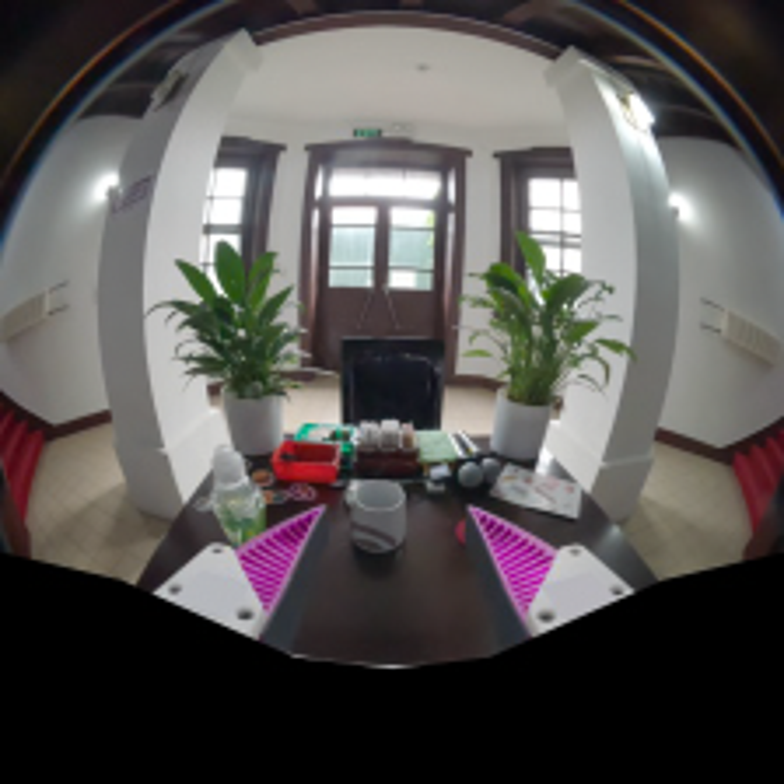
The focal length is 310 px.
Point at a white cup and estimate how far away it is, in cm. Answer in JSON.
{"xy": [376, 519], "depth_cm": 43.5}
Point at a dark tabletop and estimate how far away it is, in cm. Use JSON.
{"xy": [379, 603], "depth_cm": 35.4}
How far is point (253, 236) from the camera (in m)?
3.066
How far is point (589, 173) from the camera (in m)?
1.005
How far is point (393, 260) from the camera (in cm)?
371.4
